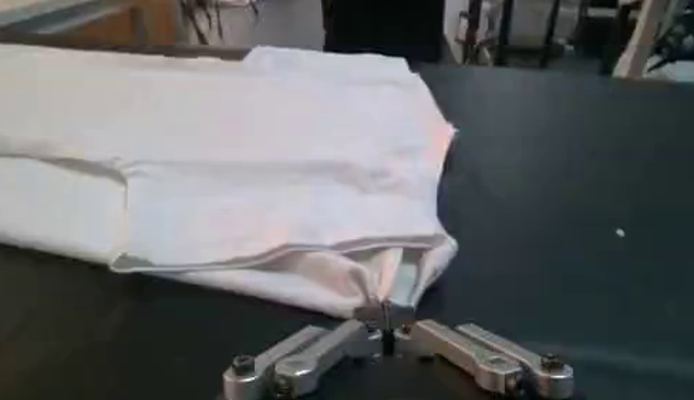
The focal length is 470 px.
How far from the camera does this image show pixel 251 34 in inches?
147.56

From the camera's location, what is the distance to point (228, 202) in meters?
0.307

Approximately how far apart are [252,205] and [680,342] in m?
0.247

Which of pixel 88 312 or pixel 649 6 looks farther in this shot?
pixel 649 6

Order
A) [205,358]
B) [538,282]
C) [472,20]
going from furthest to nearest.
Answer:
[472,20] → [538,282] → [205,358]

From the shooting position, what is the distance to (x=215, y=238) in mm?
275

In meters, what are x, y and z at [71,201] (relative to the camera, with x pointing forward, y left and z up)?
(0.309, 0.181, -0.001)

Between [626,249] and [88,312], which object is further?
[626,249]

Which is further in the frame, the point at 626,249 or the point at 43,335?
the point at 626,249

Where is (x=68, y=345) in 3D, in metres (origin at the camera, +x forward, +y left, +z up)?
(0.220, 0.131, -0.068)

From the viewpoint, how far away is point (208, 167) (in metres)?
0.348

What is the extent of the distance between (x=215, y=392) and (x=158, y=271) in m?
0.086

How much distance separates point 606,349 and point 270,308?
0.540 ft

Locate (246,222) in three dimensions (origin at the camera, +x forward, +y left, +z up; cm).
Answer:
(28.6, 6.1, -1.4)

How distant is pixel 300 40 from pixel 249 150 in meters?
3.480

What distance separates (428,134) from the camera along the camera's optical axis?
1.279 ft

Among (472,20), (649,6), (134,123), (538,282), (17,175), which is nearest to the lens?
(538,282)

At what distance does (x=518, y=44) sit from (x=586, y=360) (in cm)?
373.5

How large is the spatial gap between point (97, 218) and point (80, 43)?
1.639 ft

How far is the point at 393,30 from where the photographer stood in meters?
1.104

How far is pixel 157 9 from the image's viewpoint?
1192mm

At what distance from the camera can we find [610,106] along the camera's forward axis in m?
0.459

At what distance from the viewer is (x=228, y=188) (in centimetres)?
32.4
